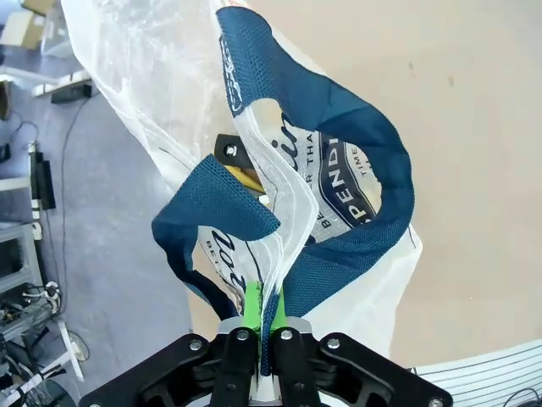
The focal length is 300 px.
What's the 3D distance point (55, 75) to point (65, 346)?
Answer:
Best guess: 169.4 cm.
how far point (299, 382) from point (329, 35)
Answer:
Just about 38.4 cm.
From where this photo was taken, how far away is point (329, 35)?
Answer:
The depth is 33.4 cm.
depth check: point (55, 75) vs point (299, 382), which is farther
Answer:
Point (55, 75), by depth.
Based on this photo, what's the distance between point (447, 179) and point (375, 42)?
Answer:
The distance is about 19.6 cm.
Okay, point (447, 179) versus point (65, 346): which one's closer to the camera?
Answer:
It's point (447, 179).
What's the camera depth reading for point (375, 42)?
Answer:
That's 32.8 cm.
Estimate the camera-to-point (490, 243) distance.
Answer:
35.0 cm or so.
